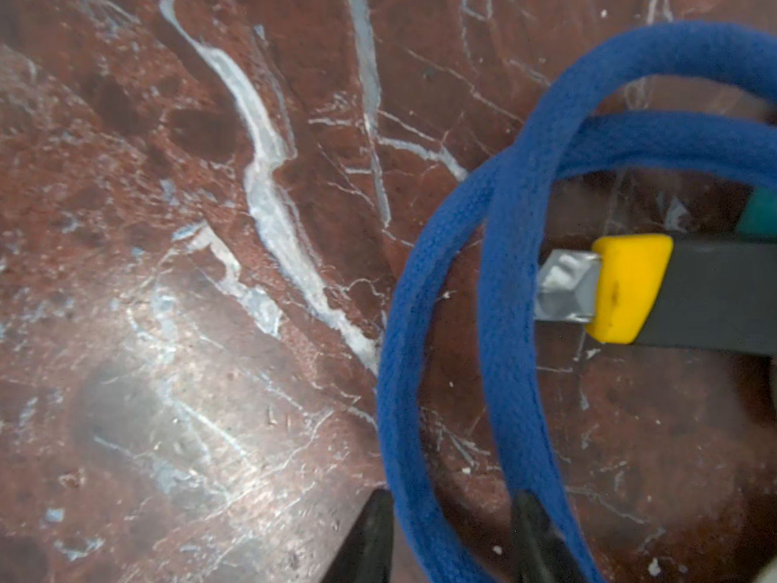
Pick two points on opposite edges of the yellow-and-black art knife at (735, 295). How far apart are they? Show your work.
True size ~ 3.3 cm
Edge pixels: (735, 351), (736, 234)
Size in the image = sqrt((736 - 735)**2 + (351 - 234)**2) = 117 px
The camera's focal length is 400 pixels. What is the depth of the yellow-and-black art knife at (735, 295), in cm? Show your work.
Depth = focal length * true size / size in the image = 400 * 3.3 / 117 = 11.3 cm
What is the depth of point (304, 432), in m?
0.121
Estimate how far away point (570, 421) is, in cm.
13.7
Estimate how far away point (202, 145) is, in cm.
10.7
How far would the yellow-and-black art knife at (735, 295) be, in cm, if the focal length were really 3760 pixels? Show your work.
Depth = focal length * true size / size in the image = 3760 * 3.3 / 117 = 106.1 cm
